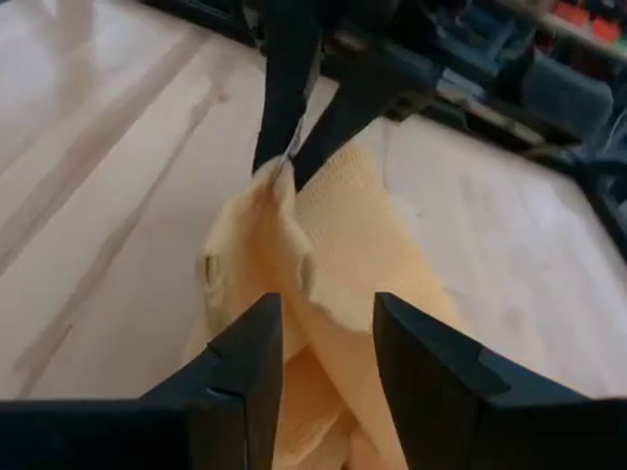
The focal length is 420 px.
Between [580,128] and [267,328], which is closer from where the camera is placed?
[267,328]

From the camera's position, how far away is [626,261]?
0.498m

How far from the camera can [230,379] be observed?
0.062 metres

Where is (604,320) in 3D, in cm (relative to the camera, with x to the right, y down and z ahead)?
(26.6, 7.9, 40.2)

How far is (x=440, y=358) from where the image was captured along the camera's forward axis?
0.235 feet

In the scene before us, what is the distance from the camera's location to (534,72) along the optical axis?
0.146 meters

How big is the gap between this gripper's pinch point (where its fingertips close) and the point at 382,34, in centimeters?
10.6

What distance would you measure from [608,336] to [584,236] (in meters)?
0.158

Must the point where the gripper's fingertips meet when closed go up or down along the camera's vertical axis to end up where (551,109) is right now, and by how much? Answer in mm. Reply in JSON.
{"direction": "up", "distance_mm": 62}

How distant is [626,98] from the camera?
10.629 ft

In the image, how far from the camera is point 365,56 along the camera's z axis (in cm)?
14.5

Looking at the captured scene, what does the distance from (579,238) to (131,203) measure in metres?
0.479

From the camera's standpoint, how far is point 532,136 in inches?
6.71

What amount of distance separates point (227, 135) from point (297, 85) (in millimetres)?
244

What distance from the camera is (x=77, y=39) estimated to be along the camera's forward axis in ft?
1.328

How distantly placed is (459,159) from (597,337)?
24.5 cm

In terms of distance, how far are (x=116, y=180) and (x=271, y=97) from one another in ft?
0.616

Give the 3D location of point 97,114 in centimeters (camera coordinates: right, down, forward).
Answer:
(-18.0, -10.0, 33.8)

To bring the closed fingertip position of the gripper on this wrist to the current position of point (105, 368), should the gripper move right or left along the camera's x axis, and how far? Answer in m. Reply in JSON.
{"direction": "left", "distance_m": 0.109}

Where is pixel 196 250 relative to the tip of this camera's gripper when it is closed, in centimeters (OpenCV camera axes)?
(-8.3, -0.9, 17.1)

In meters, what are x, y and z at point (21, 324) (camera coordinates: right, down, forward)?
(-0.149, 0.046, 0.204)

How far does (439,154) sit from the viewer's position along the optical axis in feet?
1.698

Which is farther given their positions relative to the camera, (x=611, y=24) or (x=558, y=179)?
(x=611, y=24)

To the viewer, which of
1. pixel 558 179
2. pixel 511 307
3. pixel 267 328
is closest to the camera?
pixel 267 328

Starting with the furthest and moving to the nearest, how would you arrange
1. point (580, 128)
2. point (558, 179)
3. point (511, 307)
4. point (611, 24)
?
point (611, 24)
point (558, 179)
point (511, 307)
point (580, 128)

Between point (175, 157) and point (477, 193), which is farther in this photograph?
point (477, 193)

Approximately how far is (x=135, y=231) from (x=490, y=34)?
3324 mm
